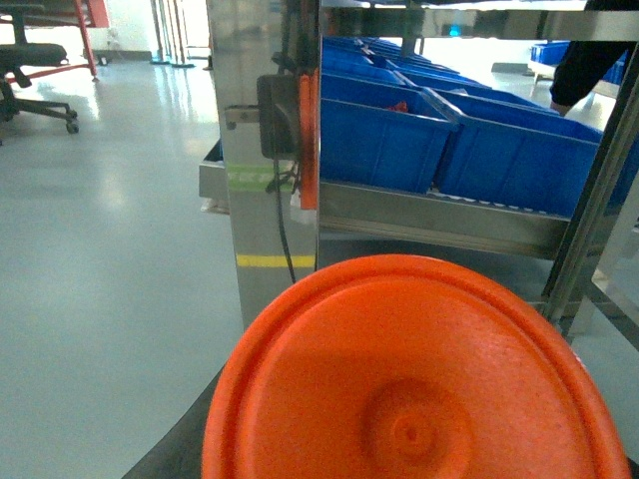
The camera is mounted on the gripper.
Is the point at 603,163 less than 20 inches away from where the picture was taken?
no

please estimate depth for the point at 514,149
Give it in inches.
approximately 32.9 inches

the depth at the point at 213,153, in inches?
approximately 33.3 inches

